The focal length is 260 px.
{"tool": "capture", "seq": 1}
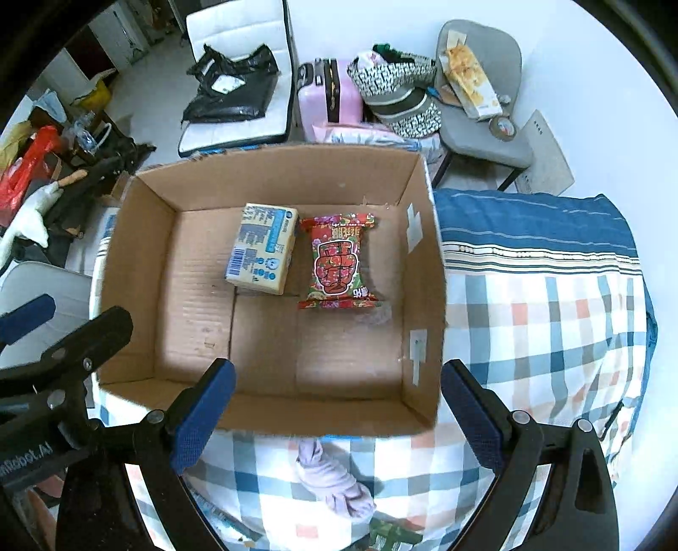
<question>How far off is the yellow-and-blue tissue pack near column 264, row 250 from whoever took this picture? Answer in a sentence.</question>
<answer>The range from the camera to the yellow-and-blue tissue pack near column 264, row 250 is 10.5 inches.</answer>
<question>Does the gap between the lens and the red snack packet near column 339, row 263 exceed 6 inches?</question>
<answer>Yes</answer>
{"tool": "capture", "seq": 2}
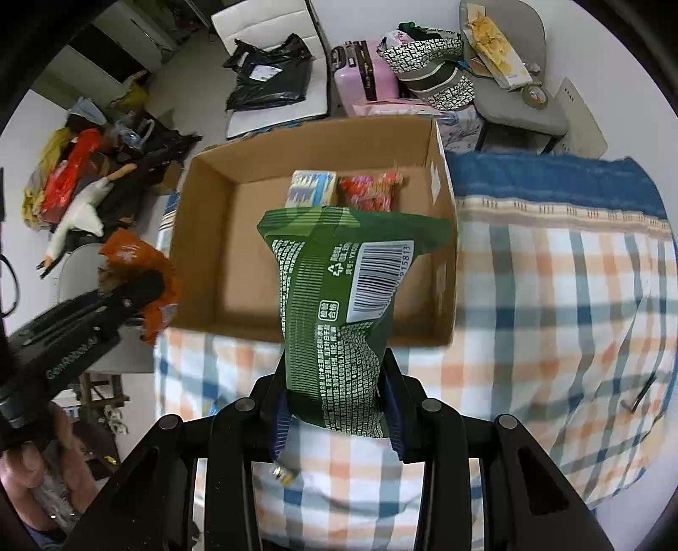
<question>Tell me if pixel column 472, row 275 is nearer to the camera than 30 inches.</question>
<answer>Yes</answer>
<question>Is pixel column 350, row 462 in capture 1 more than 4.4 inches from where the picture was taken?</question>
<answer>Yes</answer>
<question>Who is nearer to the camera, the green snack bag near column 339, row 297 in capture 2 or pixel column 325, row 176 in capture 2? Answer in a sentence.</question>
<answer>Between pixel column 325, row 176 in capture 2 and the green snack bag near column 339, row 297 in capture 2, the nearer to the camera turns out to be the green snack bag near column 339, row 297 in capture 2.</answer>
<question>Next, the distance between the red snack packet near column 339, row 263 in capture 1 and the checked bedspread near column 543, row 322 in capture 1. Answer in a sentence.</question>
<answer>Between the red snack packet near column 339, row 263 in capture 1 and the checked bedspread near column 543, row 322 in capture 1, the distance is 11.8 inches.</answer>
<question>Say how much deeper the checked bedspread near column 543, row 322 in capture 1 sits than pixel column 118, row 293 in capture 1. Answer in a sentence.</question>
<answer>The range offset of the checked bedspread near column 543, row 322 in capture 1 beyond pixel column 118, row 293 in capture 1 is 2.4 inches.</answer>
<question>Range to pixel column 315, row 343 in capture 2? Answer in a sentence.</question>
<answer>In camera coordinates, pixel column 315, row 343 in capture 2 has a depth of 3.4 inches.</answer>
